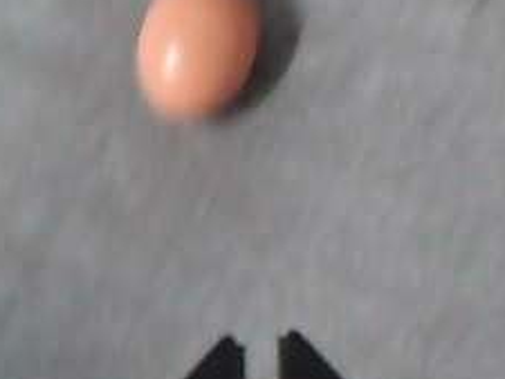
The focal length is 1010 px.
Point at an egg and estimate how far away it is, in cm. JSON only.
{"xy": [198, 45], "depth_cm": 35.9}
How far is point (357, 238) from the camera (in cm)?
34.3
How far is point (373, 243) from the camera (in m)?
0.340
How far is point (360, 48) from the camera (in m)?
0.373
